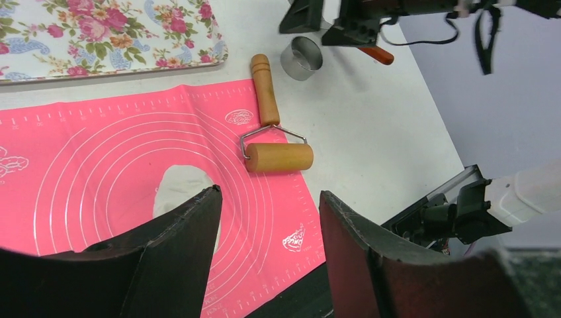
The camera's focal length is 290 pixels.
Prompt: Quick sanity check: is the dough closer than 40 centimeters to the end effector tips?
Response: yes

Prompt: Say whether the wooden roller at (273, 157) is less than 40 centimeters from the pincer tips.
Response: yes

